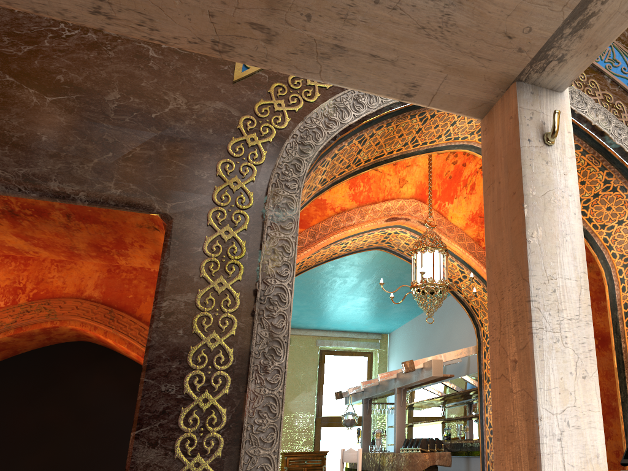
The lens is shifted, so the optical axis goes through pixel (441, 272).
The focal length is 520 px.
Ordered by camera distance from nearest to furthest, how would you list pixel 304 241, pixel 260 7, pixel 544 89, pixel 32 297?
1. pixel 260 7
2. pixel 544 89
3. pixel 32 297
4. pixel 304 241

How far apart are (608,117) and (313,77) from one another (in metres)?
3.88

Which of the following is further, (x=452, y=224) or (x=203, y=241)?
(x=452, y=224)

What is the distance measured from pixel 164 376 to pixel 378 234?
196 inches

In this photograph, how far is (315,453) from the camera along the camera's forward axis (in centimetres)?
1290

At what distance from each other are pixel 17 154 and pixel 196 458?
2.02 m

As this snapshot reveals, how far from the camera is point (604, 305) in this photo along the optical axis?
854cm

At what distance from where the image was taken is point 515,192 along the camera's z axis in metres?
1.62

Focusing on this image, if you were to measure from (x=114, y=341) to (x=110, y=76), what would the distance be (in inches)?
133

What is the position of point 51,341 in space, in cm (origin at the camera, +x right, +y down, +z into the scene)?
(-442, 78, 597)

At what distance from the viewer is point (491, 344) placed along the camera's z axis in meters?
1.65

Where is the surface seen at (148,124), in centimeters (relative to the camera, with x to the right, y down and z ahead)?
(-187, -94, 331)

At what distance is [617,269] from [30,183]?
5.14 m

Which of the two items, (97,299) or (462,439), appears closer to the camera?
(97,299)

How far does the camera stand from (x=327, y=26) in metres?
1.47

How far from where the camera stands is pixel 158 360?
295 cm

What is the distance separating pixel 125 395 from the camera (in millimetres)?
6248

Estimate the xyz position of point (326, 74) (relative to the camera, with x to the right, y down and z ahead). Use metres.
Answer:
(-0.37, -0.63, 1.66)

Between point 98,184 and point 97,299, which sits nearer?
point 98,184

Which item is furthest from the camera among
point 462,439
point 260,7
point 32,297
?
point 462,439

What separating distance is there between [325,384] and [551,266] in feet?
44.0

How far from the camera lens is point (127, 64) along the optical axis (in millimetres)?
3377

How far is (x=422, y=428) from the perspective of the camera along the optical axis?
11841 millimetres
